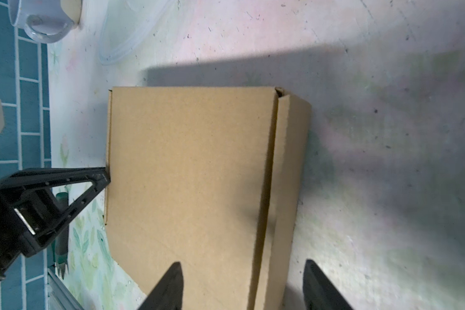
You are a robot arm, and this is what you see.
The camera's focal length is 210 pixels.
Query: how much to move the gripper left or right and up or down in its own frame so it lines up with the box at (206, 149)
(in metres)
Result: You'd move 0.020 metres left and 0.025 metres up.
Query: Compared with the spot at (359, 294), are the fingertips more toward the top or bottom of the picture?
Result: The fingertips are closer to the top edge than the spot at (359, 294).
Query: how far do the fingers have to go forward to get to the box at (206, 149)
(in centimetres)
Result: Around 6.3 centimetres to go.
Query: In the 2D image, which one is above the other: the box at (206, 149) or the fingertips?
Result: The box at (206, 149) appears above the fingertips in the 2D image.
